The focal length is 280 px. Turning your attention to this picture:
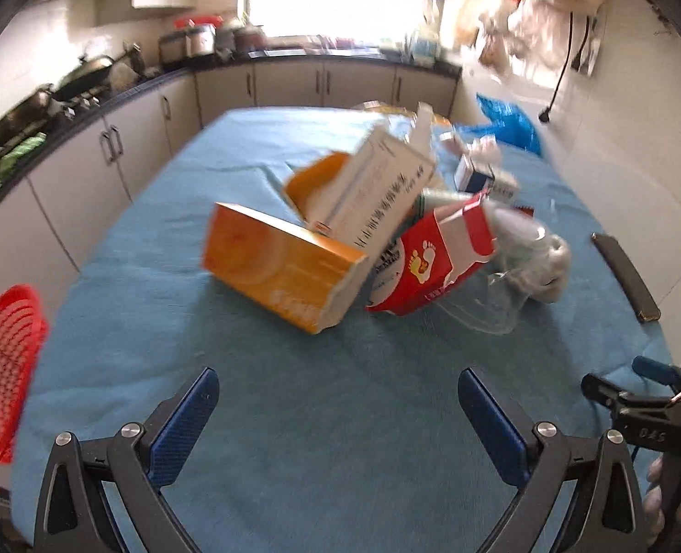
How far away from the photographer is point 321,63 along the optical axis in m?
1.14

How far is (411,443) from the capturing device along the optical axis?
5.02 inches

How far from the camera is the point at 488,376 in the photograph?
156 millimetres

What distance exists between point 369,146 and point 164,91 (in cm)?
137.0

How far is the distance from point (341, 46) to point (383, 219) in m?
1.89

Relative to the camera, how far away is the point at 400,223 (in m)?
0.17

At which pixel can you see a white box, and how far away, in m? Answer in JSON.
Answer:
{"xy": [377, 197], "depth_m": 0.174}

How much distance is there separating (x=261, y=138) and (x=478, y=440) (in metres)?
0.44

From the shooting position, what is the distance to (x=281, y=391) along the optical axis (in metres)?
0.14

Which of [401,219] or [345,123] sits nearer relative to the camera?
[401,219]

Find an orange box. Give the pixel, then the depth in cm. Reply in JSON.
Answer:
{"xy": [276, 270], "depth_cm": 15.9}

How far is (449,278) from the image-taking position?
0.451 feet

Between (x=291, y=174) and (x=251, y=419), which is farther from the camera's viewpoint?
(x=291, y=174)

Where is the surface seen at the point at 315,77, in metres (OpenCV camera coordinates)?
(-0.131, -1.043, 1.201)

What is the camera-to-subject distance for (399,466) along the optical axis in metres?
0.12

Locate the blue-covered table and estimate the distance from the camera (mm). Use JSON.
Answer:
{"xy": [157, 348], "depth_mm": 148}

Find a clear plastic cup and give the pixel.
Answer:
(488, 302)

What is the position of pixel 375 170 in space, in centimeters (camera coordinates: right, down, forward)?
(2.3, -7.0, 17.5)

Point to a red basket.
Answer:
(1, 376)

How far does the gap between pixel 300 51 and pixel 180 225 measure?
1.47 meters

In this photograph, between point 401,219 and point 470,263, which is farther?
point 401,219

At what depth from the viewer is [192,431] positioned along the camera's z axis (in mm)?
79
